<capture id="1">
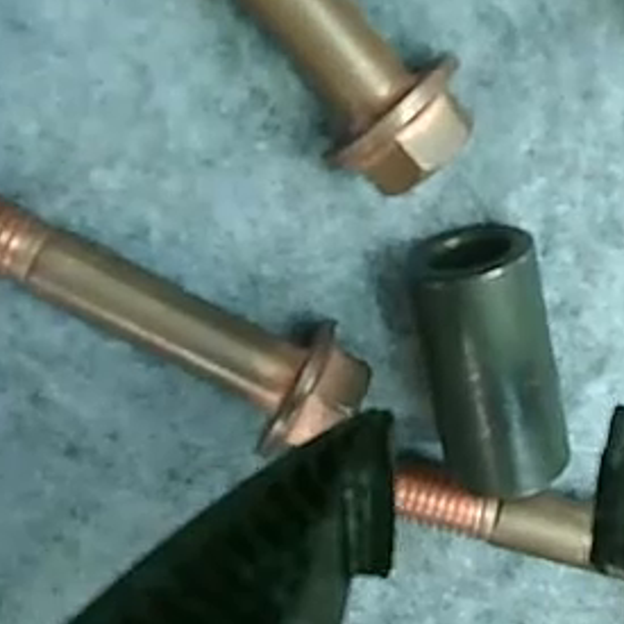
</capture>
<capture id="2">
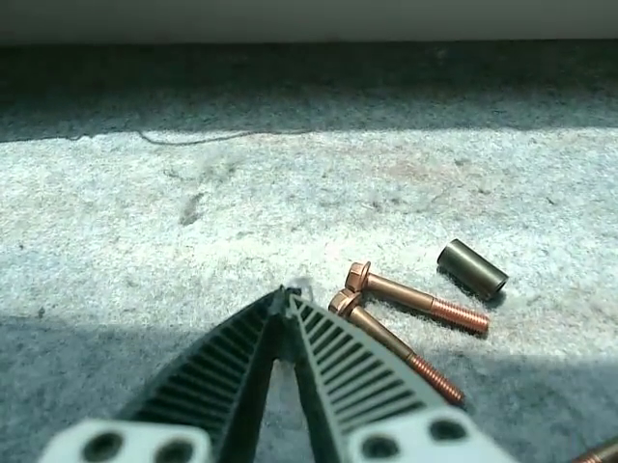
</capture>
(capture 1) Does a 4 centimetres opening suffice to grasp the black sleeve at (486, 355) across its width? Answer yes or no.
Yes.
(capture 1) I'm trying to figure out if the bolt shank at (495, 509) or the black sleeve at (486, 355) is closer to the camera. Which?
black sleeve
